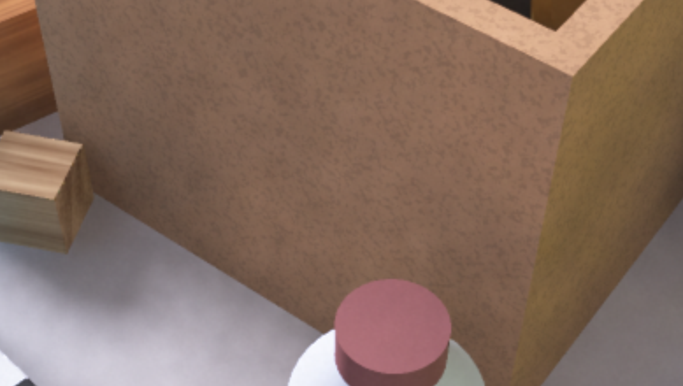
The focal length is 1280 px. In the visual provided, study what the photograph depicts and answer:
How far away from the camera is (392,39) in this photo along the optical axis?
0.34 metres

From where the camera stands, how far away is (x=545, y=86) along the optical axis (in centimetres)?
31.6

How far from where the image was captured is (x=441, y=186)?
0.37 meters

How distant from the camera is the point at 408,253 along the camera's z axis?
1.306 feet

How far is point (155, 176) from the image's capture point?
46.9 centimetres

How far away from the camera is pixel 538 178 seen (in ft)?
1.11

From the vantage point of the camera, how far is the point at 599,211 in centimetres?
39.8

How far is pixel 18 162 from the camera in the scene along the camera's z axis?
1.561 feet
